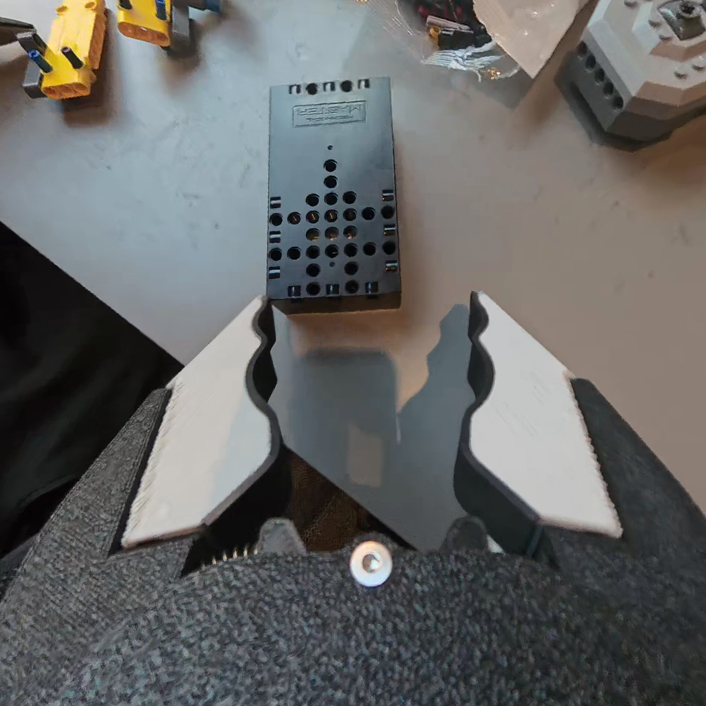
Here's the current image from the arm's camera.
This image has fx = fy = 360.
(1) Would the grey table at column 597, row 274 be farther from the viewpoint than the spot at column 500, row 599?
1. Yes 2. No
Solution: 1
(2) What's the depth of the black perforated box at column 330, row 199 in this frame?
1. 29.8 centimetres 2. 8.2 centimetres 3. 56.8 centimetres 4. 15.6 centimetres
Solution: 4
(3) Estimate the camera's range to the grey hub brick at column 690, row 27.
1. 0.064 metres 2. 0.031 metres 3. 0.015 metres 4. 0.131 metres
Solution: 4
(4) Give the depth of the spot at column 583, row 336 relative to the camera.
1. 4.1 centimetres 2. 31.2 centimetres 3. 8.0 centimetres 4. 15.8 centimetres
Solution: 4
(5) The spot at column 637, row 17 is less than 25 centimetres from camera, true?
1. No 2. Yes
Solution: 2
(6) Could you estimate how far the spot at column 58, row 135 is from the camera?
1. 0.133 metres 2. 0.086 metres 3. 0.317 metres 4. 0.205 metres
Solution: 4
